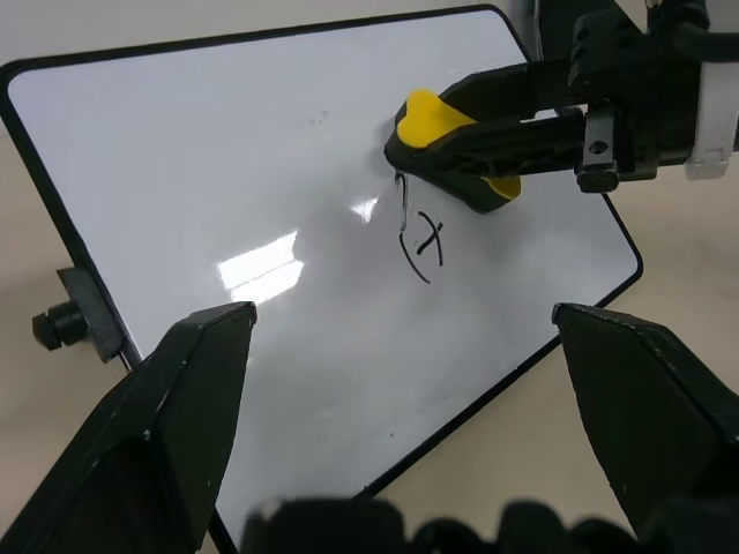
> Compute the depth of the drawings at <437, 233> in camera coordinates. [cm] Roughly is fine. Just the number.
21
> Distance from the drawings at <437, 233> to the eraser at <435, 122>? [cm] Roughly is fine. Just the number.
5
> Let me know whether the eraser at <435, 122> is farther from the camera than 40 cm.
No
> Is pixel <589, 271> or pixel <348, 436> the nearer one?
pixel <348, 436>
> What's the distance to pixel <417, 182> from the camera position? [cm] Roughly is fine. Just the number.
21
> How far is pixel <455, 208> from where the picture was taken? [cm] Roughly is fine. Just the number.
22
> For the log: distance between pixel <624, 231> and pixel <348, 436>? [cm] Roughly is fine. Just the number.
21
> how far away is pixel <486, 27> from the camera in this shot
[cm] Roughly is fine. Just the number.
26
